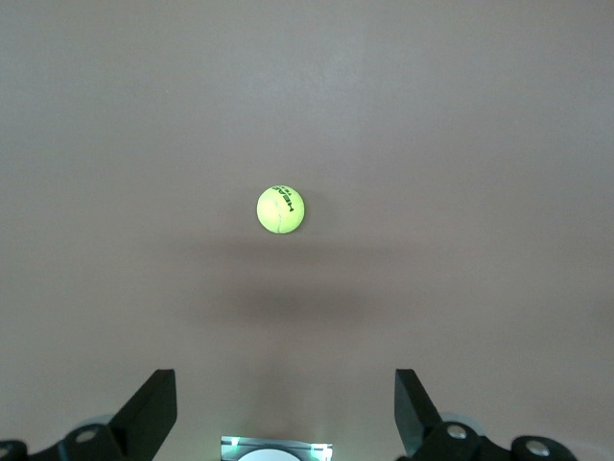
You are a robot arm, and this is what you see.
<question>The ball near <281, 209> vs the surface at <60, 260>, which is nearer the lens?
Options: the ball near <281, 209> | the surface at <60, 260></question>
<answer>the ball near <281, 209></answer>
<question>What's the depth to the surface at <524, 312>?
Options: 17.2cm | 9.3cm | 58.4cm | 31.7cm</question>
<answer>58.4cm</answer>
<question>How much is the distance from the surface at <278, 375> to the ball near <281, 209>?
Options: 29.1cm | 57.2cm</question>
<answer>29.1cm</answer>
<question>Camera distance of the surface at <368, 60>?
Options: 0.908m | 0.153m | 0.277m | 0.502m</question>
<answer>0.502m</answer>
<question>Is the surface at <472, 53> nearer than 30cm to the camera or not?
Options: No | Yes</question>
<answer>No</answer>
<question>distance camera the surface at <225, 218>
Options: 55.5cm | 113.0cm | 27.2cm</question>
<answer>55.5cm</answer>
